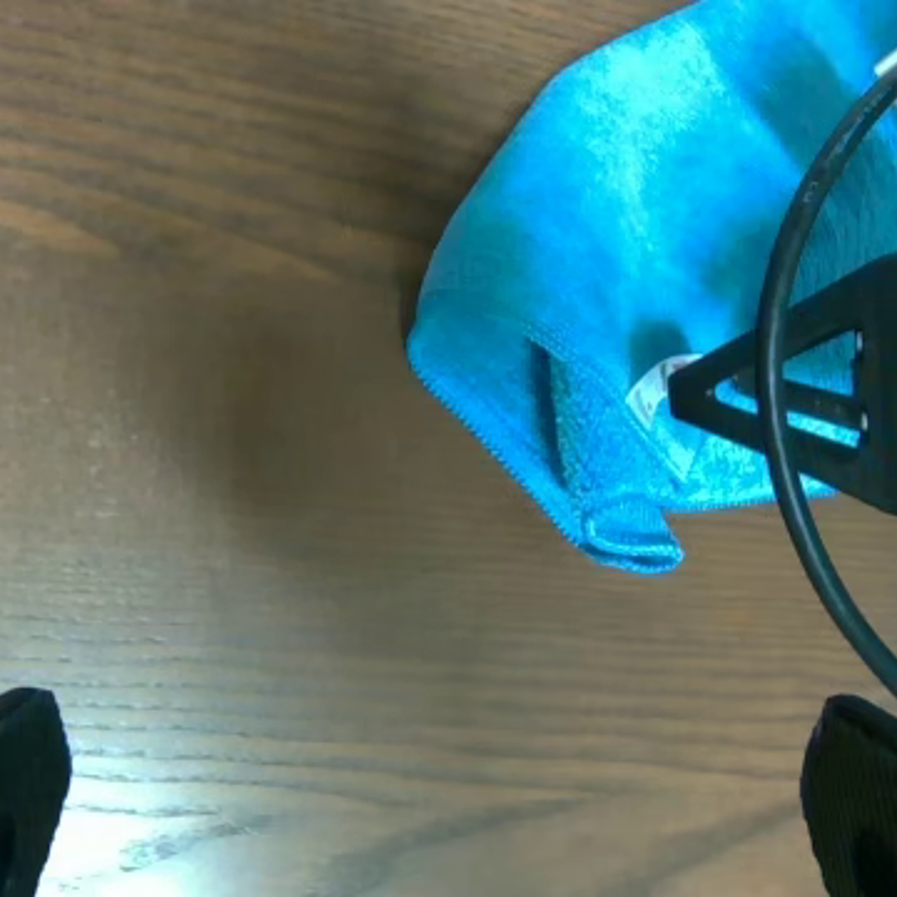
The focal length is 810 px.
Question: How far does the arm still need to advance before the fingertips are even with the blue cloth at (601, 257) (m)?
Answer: 0.214 meters or so.

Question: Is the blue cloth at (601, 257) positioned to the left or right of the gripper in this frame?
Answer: Right, judging by the image.

